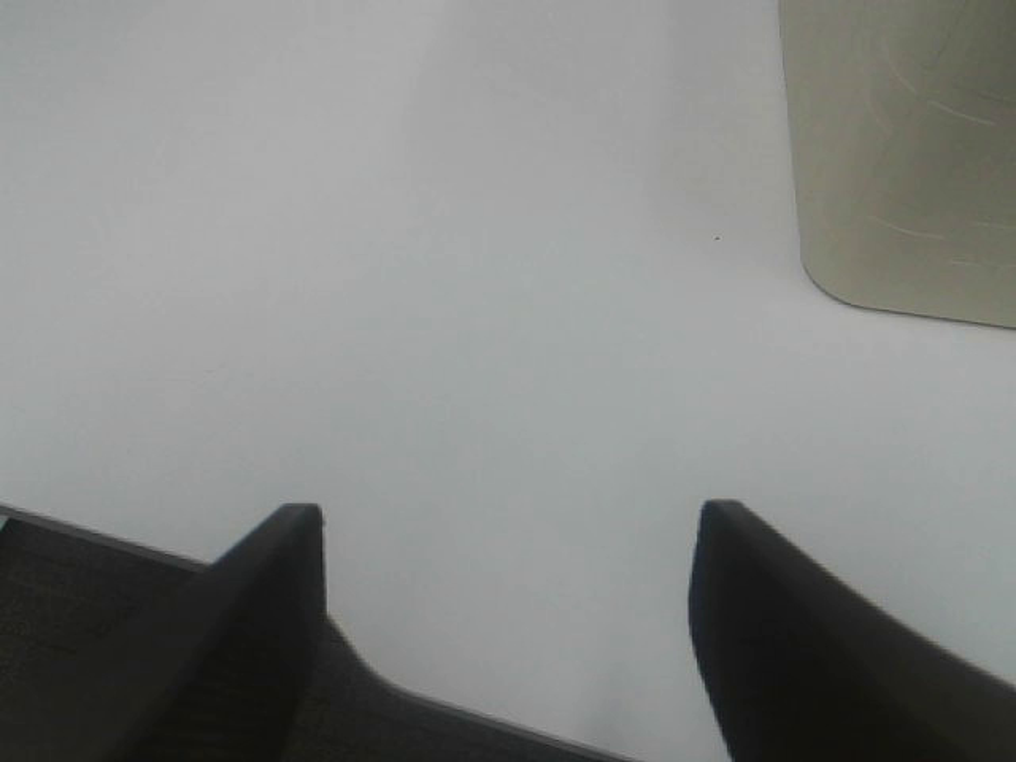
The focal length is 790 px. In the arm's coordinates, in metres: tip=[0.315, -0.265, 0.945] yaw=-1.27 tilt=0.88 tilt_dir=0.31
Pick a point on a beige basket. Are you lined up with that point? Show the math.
Beige basket: at (905, 151)
Where the gripper would land if lowered straight down: (500, 709)
Offset right in the image ~ 0.175 m
Offset up in the image ~ 0.212 m
Image right, in the arm's axes = (cos(yaw), sin(yaw)) = (cos(-1.27), sin(-1.27)) = (0.296, -0.955)
Image up, in the arm's axes = (-sin(yaw), cos(yaw)) = (0.955, 0.296)
Move = offset right * image right + offset up * image up = 0.175 * (0.296, -0.955) + 0.212 * (0.955, 0.296) = (0.254, -0.104) m
Goal = tip + move = (0.315, -0.265) + (0.254, -0.104) = (0.569, -0.369) m
Length of the move = sqrt(0.254**2 + (-0.104)**2) = 0.274 m
Lined up (within 0.02 m)? 0.274 >= 0.02, so no
